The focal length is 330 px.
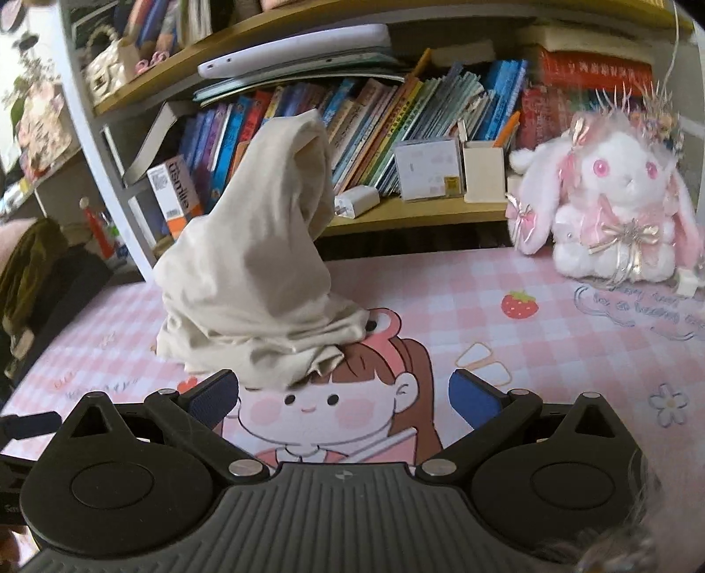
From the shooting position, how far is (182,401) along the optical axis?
9.0 centimetres

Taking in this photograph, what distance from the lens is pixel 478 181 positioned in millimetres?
370

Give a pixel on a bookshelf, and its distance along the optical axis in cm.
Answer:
(396, 211), 40.9 cm

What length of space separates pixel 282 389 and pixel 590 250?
0.315 meters

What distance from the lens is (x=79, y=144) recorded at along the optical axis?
43.7 centimetres

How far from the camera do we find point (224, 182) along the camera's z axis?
0.482 m

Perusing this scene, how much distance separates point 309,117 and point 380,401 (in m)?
0.211

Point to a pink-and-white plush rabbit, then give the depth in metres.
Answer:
[617,211], 0.224 metres

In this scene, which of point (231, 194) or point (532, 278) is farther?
point (532, 278)

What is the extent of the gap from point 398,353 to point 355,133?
0.304m

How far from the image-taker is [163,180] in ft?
1.356

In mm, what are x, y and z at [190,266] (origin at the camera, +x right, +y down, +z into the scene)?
(-128, -24, 256)

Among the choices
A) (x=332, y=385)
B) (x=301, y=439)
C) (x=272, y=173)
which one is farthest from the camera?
(x=332, y=385)

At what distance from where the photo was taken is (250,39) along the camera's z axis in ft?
1.018

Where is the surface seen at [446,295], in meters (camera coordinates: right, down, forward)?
(0.103, 0.002, 0.315)

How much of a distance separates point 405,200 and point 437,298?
169 millimetres

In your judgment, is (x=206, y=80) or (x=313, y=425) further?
(x=206, y=80)

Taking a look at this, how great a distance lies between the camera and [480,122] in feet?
1.181

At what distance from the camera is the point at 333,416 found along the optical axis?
0.765 feet
